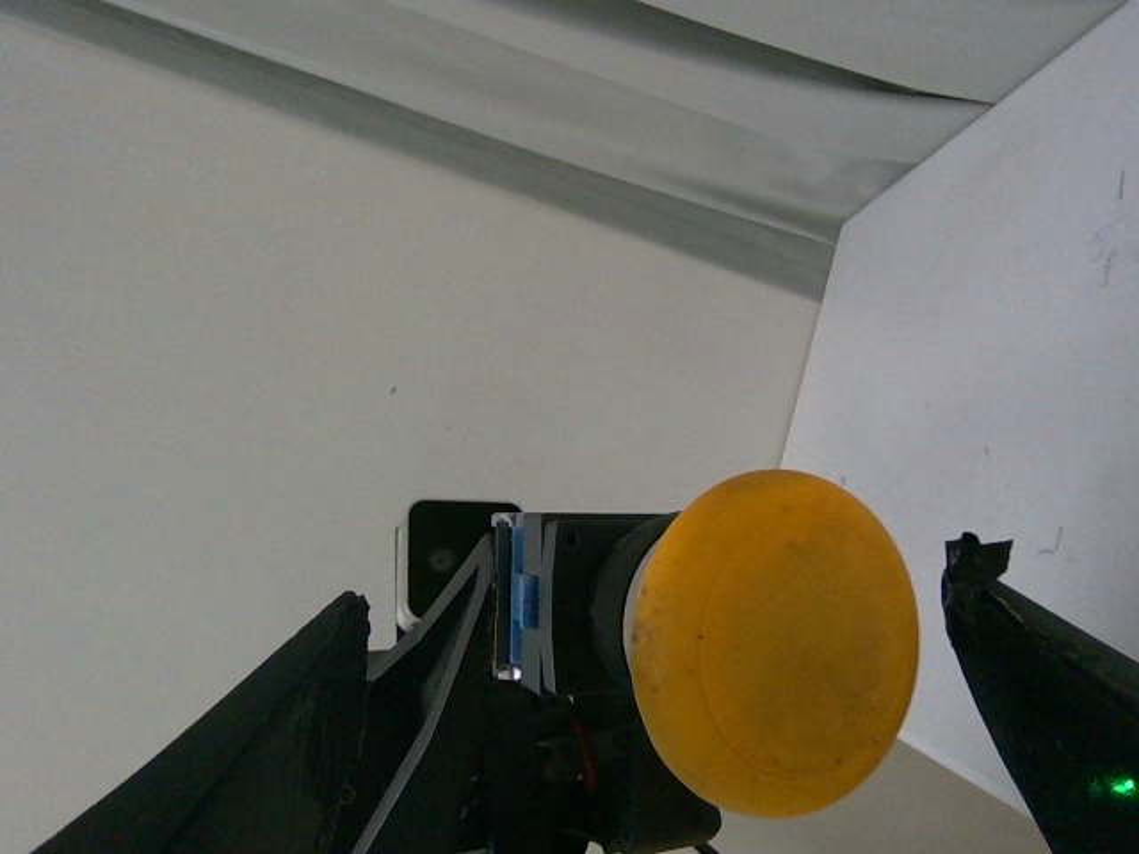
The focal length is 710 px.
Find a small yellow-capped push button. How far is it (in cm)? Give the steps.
Pixel: (773, 650)
Edge pixels: (774, 470), (774, 815)
Apparent size = 815 − 470 = 345 px
Real size ≈ 3.8 cm
Distance = focal length × real size ÷ apparent size = 710 × 3.8 ÷ 345 = 7.8 cm
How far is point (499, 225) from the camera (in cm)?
79.2
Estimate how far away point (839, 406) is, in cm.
67.5
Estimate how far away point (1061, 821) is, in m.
0.080
